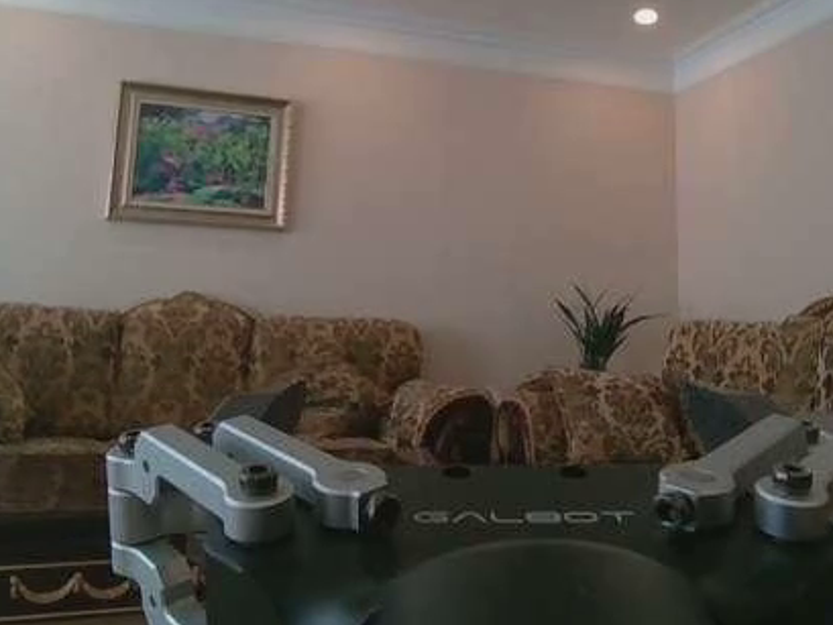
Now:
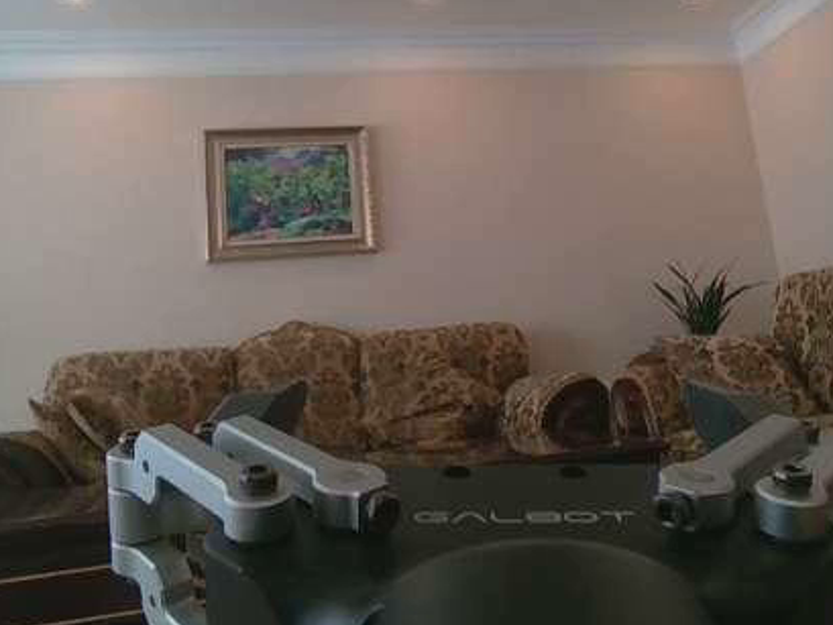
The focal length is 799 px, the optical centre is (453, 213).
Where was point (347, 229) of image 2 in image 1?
[258, 203]
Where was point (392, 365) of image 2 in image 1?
[283, 351]
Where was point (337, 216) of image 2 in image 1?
[249, 189]
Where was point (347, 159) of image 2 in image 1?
[269, 132]
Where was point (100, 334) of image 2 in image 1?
out of view
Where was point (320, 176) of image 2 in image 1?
[239, 145]
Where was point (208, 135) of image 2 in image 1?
[126, 86]
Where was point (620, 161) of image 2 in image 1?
[543, 175]
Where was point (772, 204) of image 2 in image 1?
[683, 238]
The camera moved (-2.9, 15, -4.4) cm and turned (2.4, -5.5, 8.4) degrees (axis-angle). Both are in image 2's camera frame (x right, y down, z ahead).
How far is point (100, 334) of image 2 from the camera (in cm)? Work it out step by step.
In image 1: out of view, so can't triangulate
Depth by eye ≈ 350.5 cm
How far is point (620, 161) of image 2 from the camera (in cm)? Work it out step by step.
In image 1: (543, 175)
Lens distortion: small
Without the rotation = (543, 175) rotated by (-2.4, 5.5, -8.4) degrees = (617, 189)
Parallax in y = 189 - 161 = 28 px
Pixels from centre = 189 - 213 = -24 px
Depth = (focal length · move down - pixels from centre · move ahead) / parallax = (799 · 15 - (-24) · (-4.4)) / 28 = (11985 - 105.6) / 28 = 11879.4 / 28 = 424.3 cm
